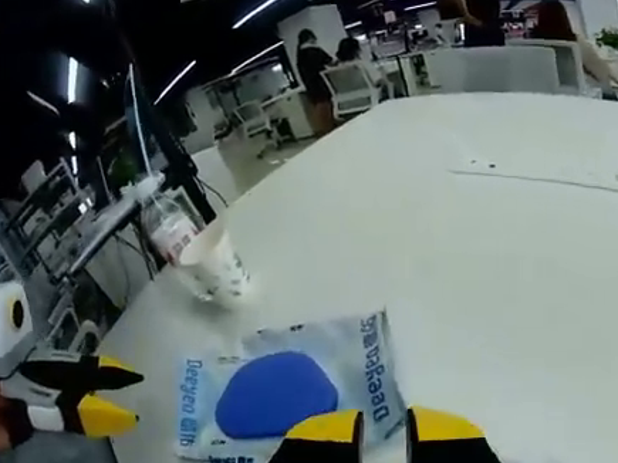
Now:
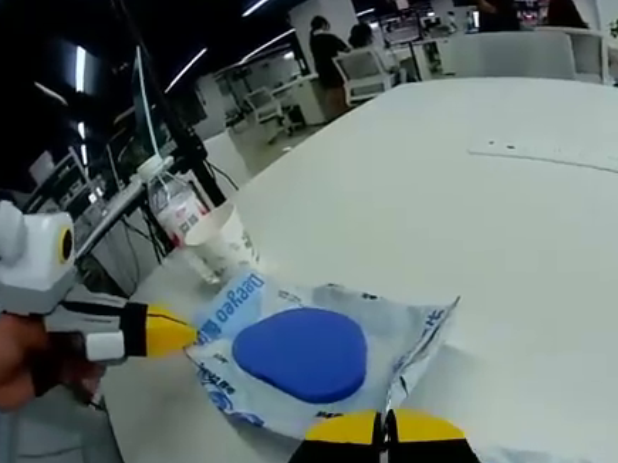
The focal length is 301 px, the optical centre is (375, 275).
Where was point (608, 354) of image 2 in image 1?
[581, 366]
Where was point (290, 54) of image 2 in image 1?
[278, 67]
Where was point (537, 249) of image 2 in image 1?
[514, 267]
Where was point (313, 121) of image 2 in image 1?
[301, 134]
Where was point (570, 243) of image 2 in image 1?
[546, 260]
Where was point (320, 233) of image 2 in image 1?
[307, 254]
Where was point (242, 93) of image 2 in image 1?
[231, 105]
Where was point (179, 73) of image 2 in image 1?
[169, 84]
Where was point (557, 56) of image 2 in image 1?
[540, 68]
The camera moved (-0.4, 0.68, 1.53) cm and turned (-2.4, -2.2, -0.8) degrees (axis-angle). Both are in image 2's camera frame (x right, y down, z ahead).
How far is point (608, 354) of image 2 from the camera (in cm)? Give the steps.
Same point in image 1: (581, 366)
Lens distortion: too large to triangulate
Depth by eye ~ 14.9 cm
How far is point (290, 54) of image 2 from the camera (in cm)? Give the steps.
Same point in image 1: (278, 67)
Lens distortion: too large to triangulate
Depth by eye ~ 396.4 cm
